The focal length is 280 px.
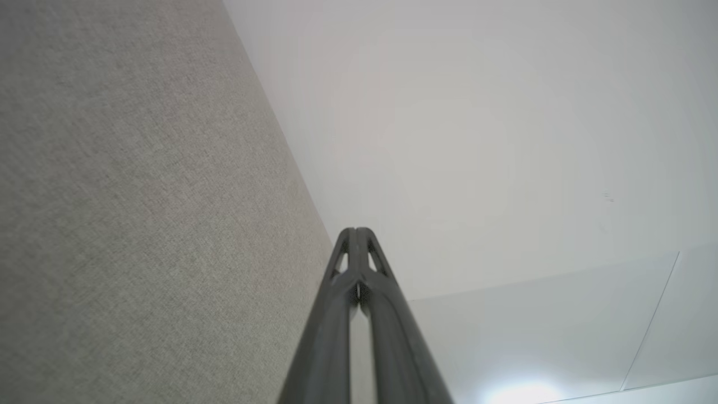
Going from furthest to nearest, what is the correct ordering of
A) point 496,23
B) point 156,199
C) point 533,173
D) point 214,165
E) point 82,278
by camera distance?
point 533,173 > point 496,23 > point 214,165 > point 156,199 > point 82,278

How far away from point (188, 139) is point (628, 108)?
0.666m

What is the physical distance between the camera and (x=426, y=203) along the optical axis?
2.071 feet

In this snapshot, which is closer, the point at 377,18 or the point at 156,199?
the point at 156,199

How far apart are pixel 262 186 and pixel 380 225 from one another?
0.436m

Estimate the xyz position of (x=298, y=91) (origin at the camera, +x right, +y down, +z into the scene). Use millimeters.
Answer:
(-116, -199, 537)

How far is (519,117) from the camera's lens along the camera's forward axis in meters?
0.503

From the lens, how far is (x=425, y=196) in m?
0.621

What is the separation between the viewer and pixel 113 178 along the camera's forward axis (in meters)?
0.150

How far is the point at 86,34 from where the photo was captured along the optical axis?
0.152 metres

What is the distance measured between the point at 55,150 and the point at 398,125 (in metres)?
0.497

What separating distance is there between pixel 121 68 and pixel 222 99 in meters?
0.100

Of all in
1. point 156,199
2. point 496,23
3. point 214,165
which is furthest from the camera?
point 496,23

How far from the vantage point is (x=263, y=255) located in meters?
0.264

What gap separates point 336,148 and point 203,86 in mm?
365

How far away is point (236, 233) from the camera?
9.23 inches

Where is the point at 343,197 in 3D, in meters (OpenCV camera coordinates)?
(-0.036, 0.011, 0.662)

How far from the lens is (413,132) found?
556mm

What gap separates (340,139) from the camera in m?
0.585

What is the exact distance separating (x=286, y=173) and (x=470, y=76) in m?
0.369

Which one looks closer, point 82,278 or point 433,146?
point 82,278

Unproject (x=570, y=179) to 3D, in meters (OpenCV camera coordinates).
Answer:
(0.432, -0.026, 0.551)

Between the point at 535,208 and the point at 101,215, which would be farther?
the point at 535,208
